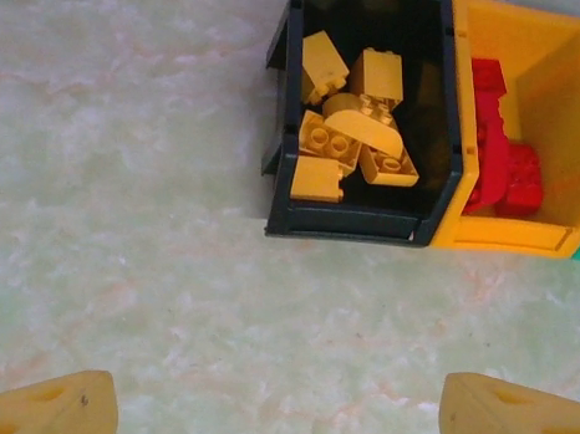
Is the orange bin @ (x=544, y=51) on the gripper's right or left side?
Right.
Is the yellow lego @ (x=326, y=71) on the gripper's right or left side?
Right.
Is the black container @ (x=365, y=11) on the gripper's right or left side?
Right.
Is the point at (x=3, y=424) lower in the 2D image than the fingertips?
Yes.
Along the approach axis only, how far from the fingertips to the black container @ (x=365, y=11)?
31.2 centimeters.
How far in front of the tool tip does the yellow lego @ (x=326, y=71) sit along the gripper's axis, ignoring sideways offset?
30.2 centimeters.
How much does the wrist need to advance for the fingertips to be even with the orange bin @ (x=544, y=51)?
34.4 centimeters.
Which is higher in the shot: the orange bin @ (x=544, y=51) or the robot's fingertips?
The orange bin @ (x=544, y=51).
